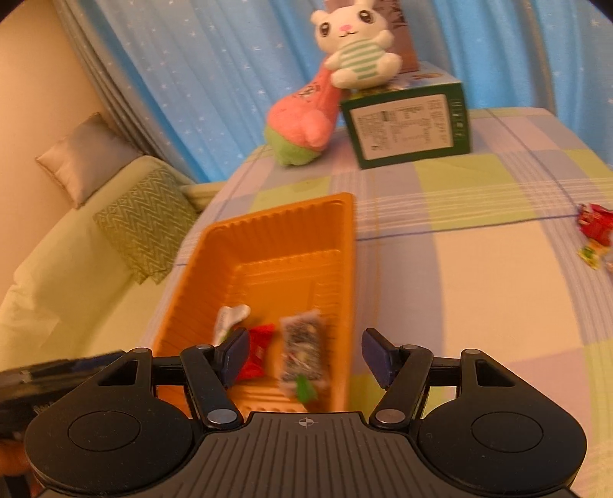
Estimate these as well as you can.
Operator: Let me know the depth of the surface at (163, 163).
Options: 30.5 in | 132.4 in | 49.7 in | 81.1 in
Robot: 49.7 in
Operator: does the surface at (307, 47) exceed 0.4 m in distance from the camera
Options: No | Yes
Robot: Yes
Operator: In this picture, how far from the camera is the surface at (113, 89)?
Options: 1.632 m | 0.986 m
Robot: 0.986 m
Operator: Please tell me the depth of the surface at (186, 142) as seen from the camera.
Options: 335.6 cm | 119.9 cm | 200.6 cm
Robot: 119.9 cm
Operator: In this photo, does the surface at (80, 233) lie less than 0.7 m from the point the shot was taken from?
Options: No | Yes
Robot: No
